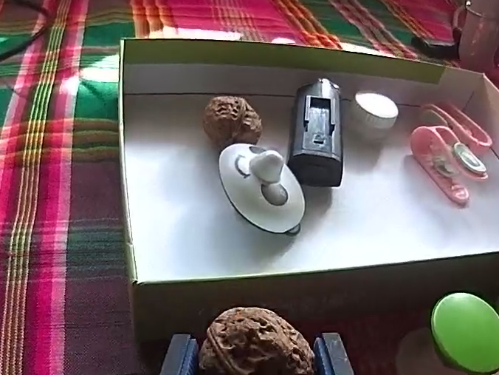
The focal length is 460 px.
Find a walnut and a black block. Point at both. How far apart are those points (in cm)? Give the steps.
Walnut: at (230, 121), depth ≈ 20.1 cm
Black block: at (317, 132), depth ≈ 21.0 cm
Gap in the image plane ≈ 4.1 cm
Depth gap = 21.0 - 20.1 = 0.9 cm
Total distance = √(gap in the image plane² + depth gap²) = √(4.1² + 0.9²) = 4.2 cm
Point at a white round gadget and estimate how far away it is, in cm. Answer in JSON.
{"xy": [260, 188], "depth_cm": 17.9}
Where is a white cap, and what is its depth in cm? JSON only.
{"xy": [376, 114], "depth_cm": 23.7}
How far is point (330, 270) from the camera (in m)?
0.139
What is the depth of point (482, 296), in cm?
19.3
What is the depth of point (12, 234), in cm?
16.7
